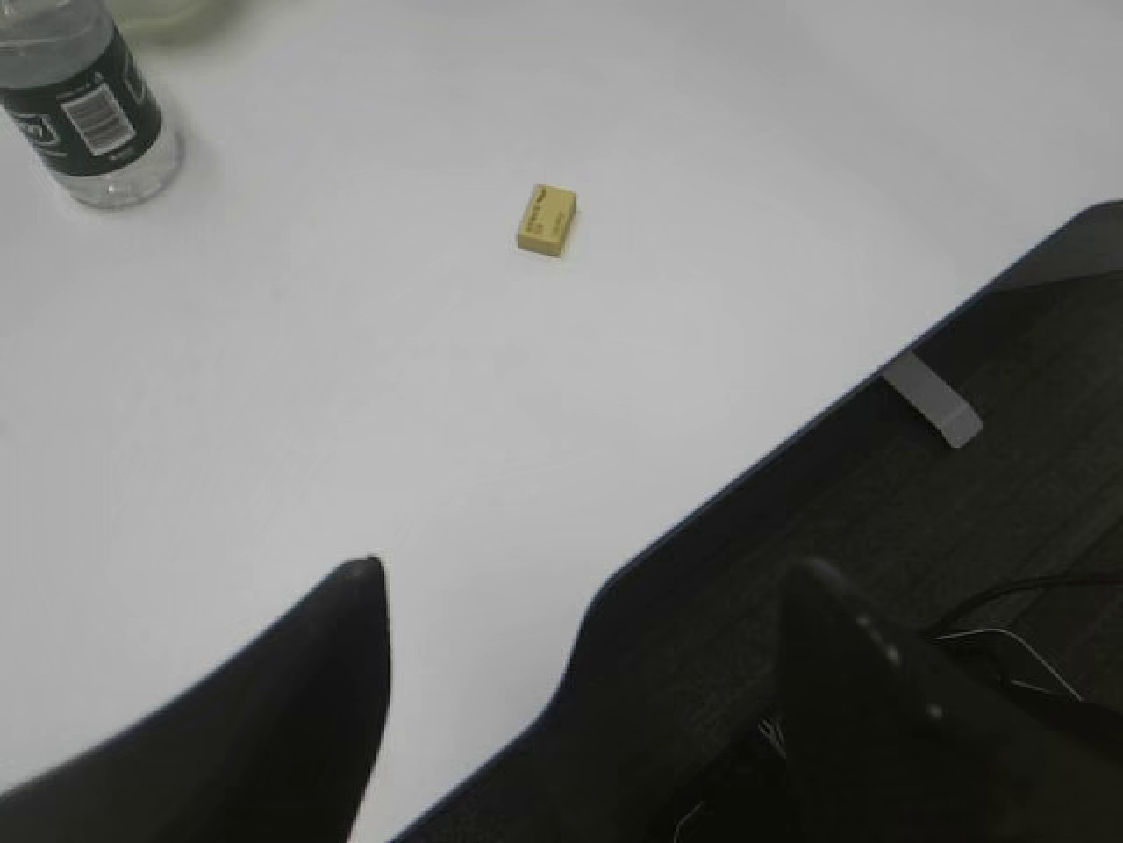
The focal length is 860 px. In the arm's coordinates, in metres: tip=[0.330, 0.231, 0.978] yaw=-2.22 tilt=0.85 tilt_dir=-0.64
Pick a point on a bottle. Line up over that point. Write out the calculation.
Bottle: at (76, 95)
Going straight down, the gripper lands at: (569, 821)
Offset right in the picture ≈ -0.199 m
Offset up in the picture ≈ 0.234 m
Picture right, in the arm's axes = (cos(yaw), sin(yaw)) = (cos(-2.22), sin(-2.22)) = (-0.605, -0.797)
Picture up, in the arm's axes = (-sin(yaw), cos(yaw)) = (0.797, -0.605)
Move = offset right × picture right + offset up × picture up = -0.199 × (-0.605, -0.797) + 0.234 × (0.797, -0.605) = (0.307, 0.017) m
Target = tip + move = (0.330, 0.231) + (0.307, 0.017) = (0.637, 0.248) m
Length of the move = √(0.307² + 0.017²) = 0.307 m
Lined up to begin with (within 0.02 m)? 0.307 ≥ 0.02, so no
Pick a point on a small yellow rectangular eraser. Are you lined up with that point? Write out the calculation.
Small yellow rectangular eraser: at (551, 209)
Going straight down, the gripper lands at: (569, 821)
Offset right in the picture ≈ -0.011 m
Offset up in the picture ≈ 0.235 m
Picture right, in the arm's axes = (cos(yaw), sin(yaw)) = (cos(-2.22), sin(-2.22)) = (-0.605, -0.797)
Picture up, in the arm's axes = (-sin(yaw), cos(yaw)) = (0.797, -0.605)
Move = offset right × picture right + offset up × picture up = -0.011 × (-0.605, -0.797) + 0.235 × (0.797, -0.605) = (0.194, -0.133) m
Target = tip + move = (0.330, 0.231) + (0.194, -0.133) = (0.524, 0.098) m
Length of the move = √(0.194² + (-0.133)²) = 0.235 m
Lined up (within 0.02 m)? 0.235 ≥ 0.02, so no
